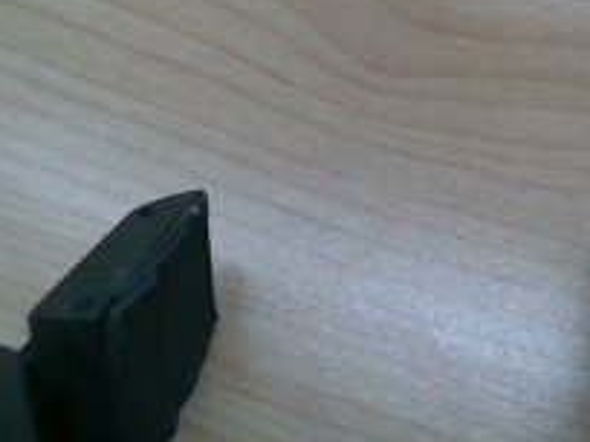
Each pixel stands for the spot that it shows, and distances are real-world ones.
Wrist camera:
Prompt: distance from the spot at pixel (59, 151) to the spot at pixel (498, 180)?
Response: Approx. 8.3 cm.

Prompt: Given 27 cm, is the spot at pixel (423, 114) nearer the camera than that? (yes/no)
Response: Yes.

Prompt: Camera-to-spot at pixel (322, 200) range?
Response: Approx. 11.6 cm.

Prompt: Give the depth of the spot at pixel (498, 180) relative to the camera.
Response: Approx. 11.3 cm.

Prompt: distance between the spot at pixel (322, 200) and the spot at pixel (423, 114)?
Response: Approx. 2.7 cm.

